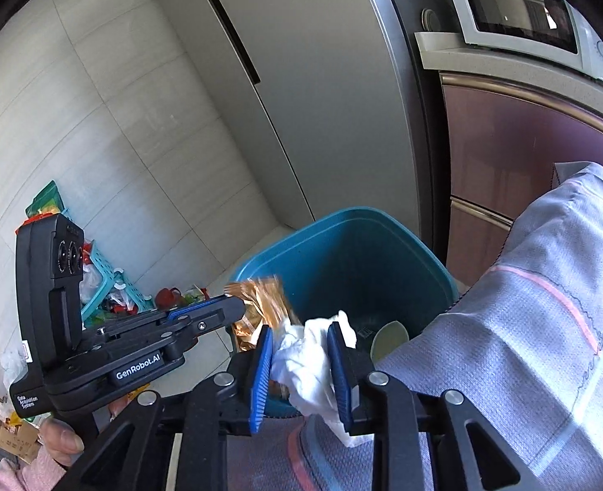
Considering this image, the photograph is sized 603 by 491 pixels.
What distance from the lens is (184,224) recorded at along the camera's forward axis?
1.159 m

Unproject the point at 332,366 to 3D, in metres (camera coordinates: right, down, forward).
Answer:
(0.013, 0.048, 0.093)

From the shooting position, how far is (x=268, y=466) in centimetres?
9.0

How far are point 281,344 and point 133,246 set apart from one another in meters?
1.212

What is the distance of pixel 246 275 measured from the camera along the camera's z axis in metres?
0.285

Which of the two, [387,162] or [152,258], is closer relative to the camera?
[387,162]

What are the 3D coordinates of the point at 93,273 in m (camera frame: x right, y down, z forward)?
(-0.804, 0.083, 0.735)

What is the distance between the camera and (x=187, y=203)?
113.3cm

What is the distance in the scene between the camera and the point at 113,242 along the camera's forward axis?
0.953 meters

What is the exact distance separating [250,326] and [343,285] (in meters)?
0.195

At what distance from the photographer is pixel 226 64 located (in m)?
0.720

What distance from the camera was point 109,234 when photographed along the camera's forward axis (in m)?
0.929

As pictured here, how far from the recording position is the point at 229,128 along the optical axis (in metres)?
1.095

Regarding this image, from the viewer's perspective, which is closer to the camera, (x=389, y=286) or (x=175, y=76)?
(x=389, y=286)

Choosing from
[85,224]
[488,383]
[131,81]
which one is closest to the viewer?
[488,383]

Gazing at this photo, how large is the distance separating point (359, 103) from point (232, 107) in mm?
647

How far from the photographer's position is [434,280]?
0.202 m

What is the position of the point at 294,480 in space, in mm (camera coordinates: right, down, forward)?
(-3, 105, 78)

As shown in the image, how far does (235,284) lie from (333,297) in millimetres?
199

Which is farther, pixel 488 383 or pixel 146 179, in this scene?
pixel 146 179

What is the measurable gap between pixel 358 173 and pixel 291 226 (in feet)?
2.380

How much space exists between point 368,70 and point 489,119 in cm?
26.3

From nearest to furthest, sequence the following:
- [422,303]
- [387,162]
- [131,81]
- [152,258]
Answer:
1. [422,303]
2. [387,162]
3. [131,81]
4. [152,258]
